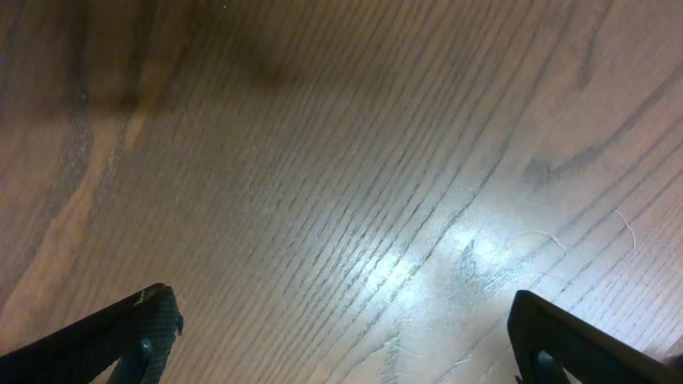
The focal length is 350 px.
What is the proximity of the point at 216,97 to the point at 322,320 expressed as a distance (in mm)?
136

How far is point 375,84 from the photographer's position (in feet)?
0.553

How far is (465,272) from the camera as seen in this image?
206 mm

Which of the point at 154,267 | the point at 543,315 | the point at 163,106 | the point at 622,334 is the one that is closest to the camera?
the point at 543,315

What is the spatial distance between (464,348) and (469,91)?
16.1 cm

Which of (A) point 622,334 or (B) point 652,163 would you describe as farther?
(A) point 622,334

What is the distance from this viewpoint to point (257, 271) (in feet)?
0.624

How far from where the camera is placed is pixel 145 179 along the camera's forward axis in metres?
0.169

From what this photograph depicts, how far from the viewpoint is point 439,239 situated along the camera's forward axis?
0.198 metres

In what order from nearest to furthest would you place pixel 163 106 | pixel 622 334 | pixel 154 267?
pixel 163 106 < pixel 154 267 < pixel 622 334

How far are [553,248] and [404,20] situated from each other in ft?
0.519

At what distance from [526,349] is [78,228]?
19.9cm

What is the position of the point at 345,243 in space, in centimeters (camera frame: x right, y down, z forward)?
(0.4, 2.9, 19.1)

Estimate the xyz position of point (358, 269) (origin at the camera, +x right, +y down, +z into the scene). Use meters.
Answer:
(0.011, 0.045, 0.197)

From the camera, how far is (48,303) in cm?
18.2

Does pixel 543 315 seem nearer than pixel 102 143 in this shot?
Yes

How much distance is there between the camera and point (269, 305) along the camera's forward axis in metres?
0.197

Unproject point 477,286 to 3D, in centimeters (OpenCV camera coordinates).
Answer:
(8.5, 5.8, 21.0)

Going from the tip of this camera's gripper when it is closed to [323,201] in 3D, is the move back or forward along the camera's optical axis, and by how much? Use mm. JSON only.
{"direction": "forward", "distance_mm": 88}

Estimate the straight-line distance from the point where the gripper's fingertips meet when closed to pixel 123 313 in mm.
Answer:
51

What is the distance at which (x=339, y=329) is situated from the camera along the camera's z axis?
0.681ft

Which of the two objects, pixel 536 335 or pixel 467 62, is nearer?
pixel 536 335

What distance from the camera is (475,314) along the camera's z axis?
21.6 cm

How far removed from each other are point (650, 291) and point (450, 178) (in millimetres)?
168

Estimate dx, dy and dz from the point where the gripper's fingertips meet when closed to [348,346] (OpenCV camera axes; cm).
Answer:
(0.6, 6.1, 11.7)

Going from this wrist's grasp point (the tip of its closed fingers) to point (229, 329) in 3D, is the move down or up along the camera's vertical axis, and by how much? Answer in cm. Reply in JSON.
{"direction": "down", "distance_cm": 4.5}

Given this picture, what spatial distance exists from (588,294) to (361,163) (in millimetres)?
176
